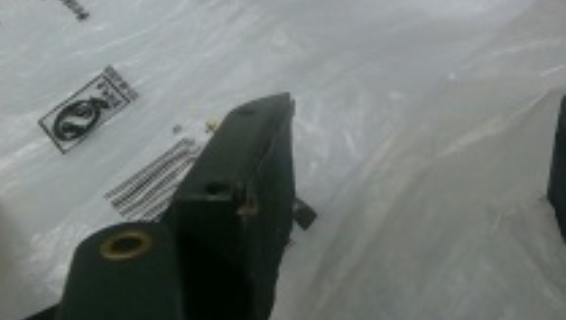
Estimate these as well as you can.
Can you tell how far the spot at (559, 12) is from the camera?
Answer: It's roughly 0.136 m from the lens.
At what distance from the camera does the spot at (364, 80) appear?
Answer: Roughly 0.131 m from the viewpoint.
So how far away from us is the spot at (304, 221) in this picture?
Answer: I'd say 0.110 m.
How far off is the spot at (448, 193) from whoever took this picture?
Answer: 0.107 m or so.
